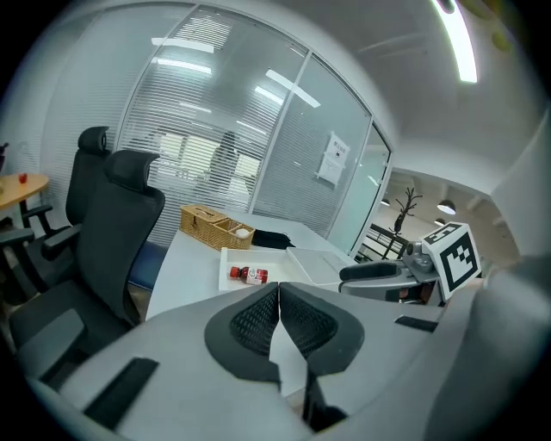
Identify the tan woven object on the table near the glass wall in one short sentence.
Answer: It is a wicker basket.
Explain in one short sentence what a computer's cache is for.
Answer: A cache keeps frequently used data close at hand so it can be accessed faster.
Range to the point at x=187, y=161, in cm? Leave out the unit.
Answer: 70.1
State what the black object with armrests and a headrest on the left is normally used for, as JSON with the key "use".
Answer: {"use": "sitting"}
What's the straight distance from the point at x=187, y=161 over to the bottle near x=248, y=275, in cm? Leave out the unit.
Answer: 82.0
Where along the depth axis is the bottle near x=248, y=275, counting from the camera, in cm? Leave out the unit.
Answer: 32.4
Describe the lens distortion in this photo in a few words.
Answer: Strong, fisheye-like curving
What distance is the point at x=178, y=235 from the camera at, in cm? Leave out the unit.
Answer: 43.0
